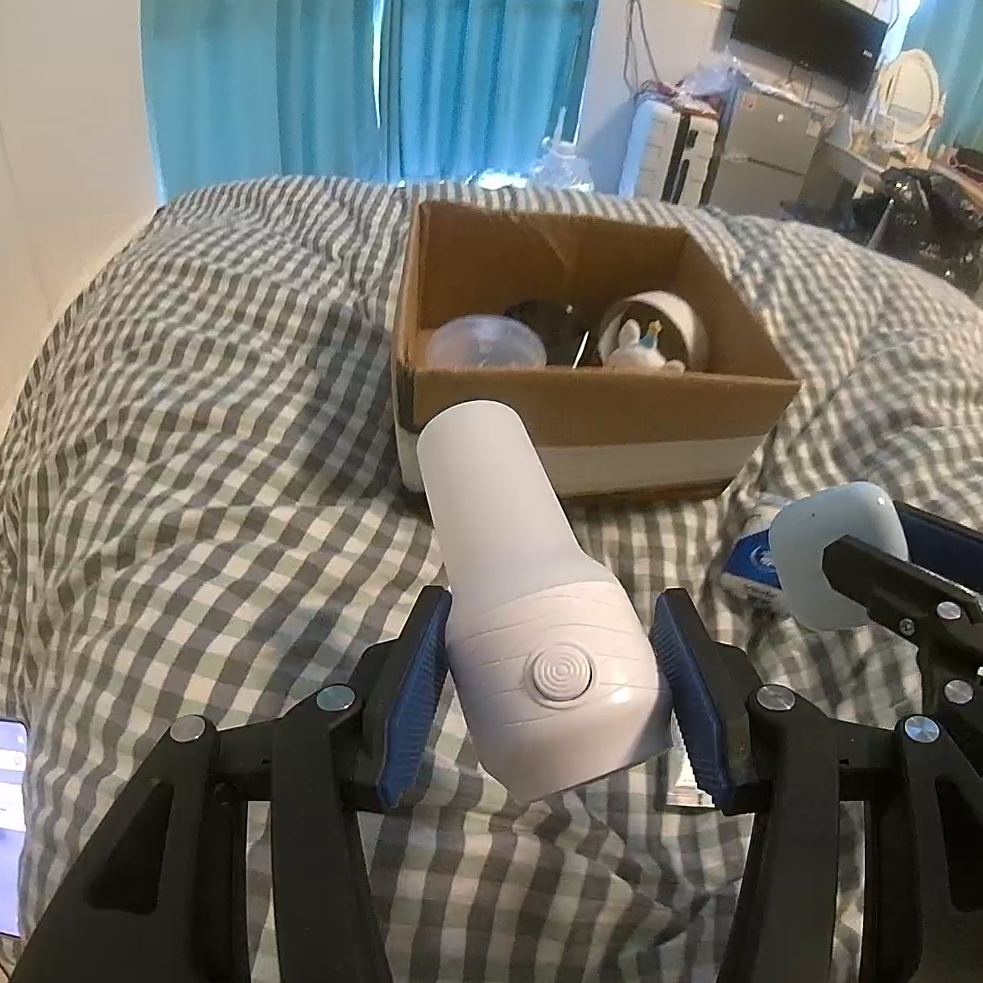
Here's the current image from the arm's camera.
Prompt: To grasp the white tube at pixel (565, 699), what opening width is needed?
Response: The white tube at pixel (565, 699) measures 1.3 inches across.

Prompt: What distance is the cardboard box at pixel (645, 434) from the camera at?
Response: Looking through the camera, the cardboard box at pixel (645, 434) is about 10.5 inches away.

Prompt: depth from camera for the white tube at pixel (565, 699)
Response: From where the picture was taken, the white tube at pixel (565, 699) is about 3.3 inches away.

